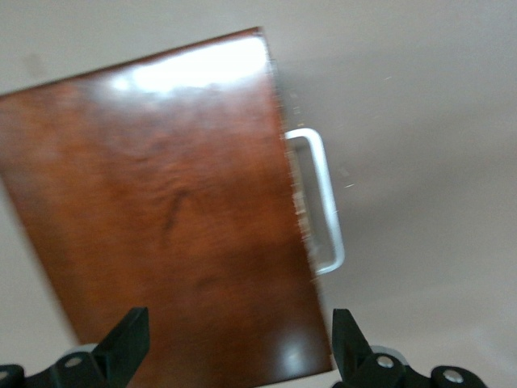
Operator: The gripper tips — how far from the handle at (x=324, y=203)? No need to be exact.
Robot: 14 inches.
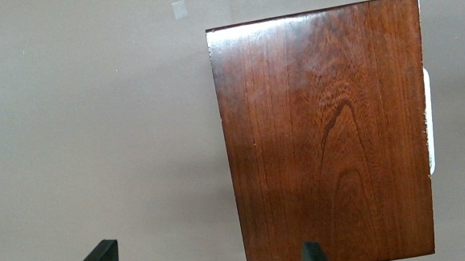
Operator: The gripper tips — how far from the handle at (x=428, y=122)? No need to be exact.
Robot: 14 inches.
